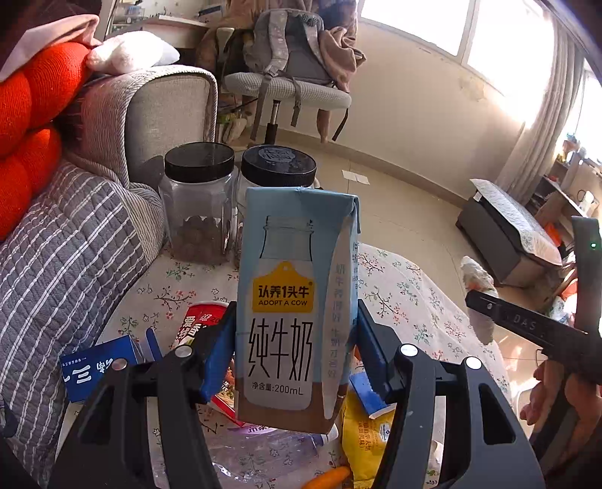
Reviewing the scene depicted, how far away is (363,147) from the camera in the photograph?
1.522 m

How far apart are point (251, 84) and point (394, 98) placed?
115.4 cm

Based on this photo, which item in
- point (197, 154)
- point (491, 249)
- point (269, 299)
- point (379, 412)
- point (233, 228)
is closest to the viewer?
point (269, 299)

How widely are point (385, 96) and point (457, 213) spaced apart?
1000mm

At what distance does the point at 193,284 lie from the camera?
29.6cm

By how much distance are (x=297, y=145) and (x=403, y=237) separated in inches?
40.55

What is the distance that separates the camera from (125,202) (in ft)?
0.753

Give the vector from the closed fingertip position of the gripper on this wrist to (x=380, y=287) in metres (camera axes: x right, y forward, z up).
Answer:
(0.140, 0.234, -0.028)

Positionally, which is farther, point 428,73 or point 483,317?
point 428,73

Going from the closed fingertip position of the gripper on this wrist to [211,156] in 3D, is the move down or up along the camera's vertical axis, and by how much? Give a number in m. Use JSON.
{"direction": "up", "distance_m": 0.148}

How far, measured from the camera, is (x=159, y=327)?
0.238 m

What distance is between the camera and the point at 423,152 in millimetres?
1413

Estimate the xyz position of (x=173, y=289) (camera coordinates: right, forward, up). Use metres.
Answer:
(-0.168, 0.281, -0.054)

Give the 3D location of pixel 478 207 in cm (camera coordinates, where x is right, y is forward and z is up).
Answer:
(108.1, 105.4, 25.1)

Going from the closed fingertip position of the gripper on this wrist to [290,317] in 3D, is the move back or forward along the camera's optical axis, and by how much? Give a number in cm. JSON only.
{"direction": "back", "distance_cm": 3.4}

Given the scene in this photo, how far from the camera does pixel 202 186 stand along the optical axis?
247 millimetres

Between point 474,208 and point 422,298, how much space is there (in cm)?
116.0

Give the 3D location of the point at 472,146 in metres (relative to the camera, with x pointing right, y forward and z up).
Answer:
(1.312, 1.237, 0.768)

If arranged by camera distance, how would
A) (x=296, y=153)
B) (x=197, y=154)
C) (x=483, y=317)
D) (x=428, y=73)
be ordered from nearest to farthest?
1. (x=483, y=317)
2. (x=197, y=154)
3. (x=296, y=153)
4. (x=428, y=73)

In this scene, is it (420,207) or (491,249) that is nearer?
(491,249)

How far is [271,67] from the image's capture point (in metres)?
0.603

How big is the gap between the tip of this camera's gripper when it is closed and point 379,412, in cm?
17.3

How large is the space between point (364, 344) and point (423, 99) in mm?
1729

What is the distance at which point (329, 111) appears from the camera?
999 millimetres

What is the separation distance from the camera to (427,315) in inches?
13.41

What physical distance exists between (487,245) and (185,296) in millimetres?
1402

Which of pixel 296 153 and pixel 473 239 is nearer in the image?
pixel 296 153
